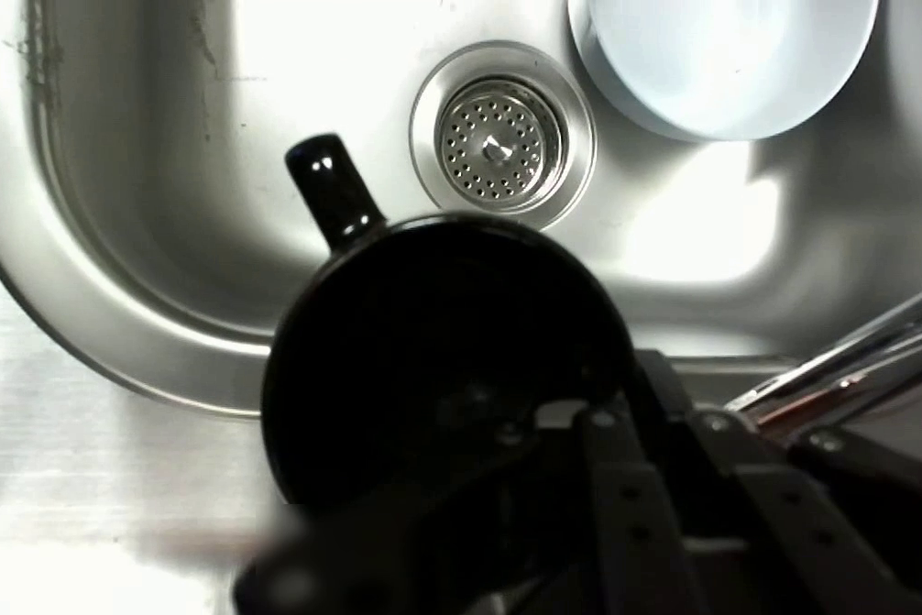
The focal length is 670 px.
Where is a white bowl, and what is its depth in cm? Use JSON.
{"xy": [721, 69], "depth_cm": 44.9}
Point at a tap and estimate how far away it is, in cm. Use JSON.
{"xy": [909, 330], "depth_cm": 27.4}
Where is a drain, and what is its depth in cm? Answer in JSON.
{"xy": [499, 147], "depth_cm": 43.7}
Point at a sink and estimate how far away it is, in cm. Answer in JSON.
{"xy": [76, 306], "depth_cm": 23.8}
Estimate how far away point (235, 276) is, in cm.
38.2
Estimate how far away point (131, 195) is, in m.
0.31
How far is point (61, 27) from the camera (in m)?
0.24
